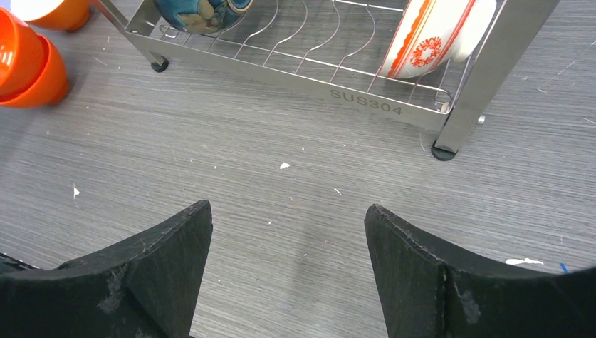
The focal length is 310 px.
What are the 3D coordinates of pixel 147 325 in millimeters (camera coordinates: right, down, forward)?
(-41, 43, 83)

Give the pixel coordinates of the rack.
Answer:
(367,92)

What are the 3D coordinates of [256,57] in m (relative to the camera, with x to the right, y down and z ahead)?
(-0.052, -0.141, 0.390)

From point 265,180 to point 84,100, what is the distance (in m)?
0.315

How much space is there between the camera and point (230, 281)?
0.307 metres

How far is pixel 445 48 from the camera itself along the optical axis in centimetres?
22.8

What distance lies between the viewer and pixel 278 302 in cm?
29.0

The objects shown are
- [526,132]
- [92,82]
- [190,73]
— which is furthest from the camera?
[92,82]

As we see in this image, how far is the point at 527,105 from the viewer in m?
0.297

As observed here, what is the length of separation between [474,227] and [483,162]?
0.203ft

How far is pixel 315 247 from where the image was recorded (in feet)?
0.982

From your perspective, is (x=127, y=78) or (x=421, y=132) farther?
(x=127, y=78)

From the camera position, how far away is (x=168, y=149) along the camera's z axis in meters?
0.378

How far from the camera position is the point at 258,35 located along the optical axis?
0.401m

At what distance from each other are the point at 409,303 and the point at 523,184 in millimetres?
249

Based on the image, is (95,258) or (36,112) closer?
(95,258)

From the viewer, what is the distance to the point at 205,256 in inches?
5.47
